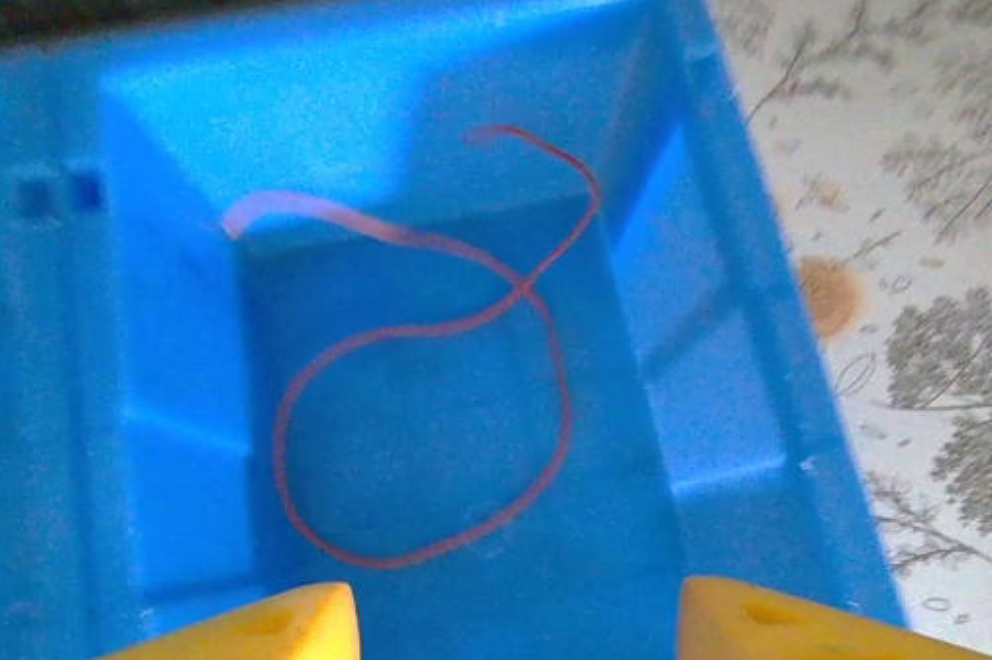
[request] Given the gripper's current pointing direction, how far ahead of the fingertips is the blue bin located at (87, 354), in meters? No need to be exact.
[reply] 0.07
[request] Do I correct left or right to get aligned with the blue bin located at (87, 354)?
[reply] left
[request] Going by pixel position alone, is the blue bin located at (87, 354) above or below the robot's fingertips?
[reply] above
